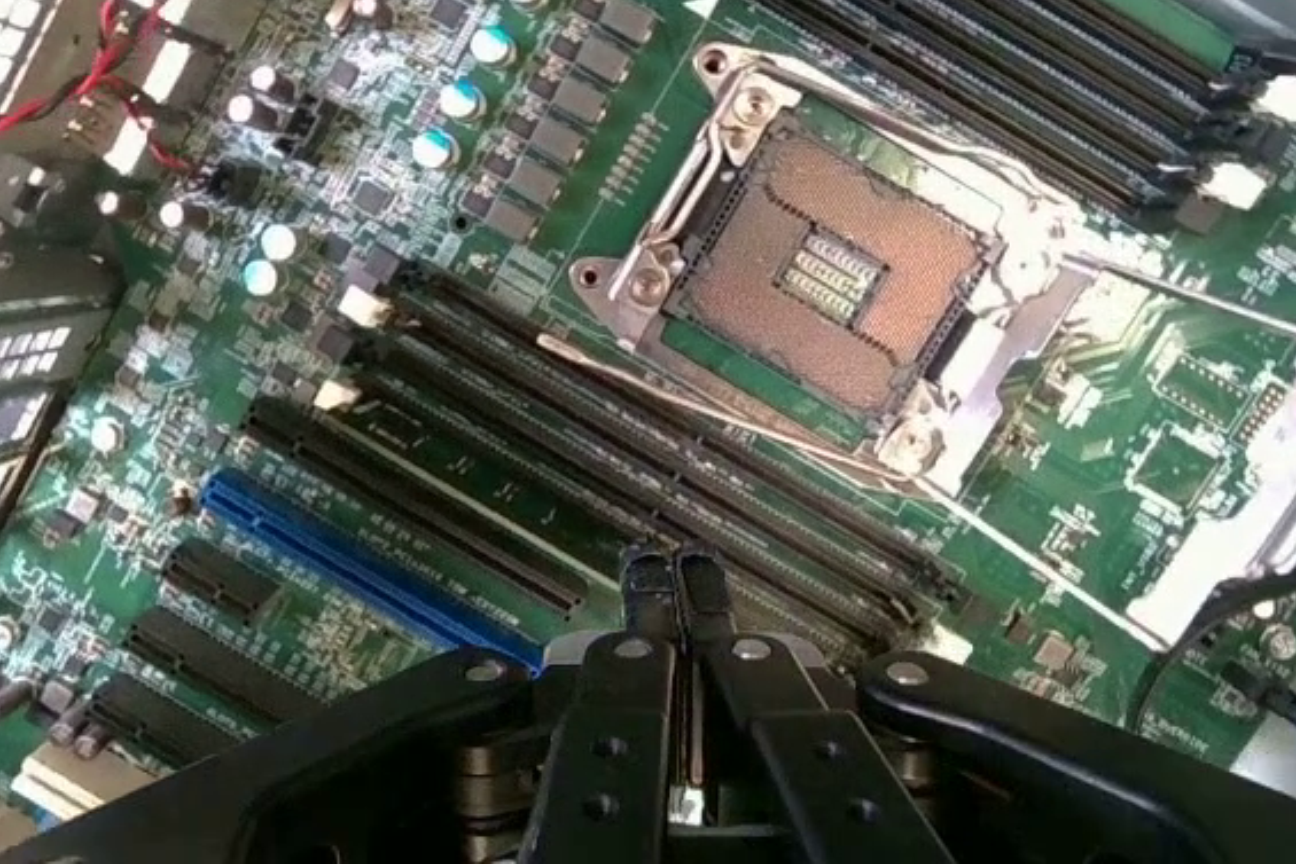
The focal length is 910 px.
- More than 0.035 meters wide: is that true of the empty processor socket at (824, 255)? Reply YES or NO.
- YES
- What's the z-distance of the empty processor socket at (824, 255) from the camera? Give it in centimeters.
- ~20.5 centimeters
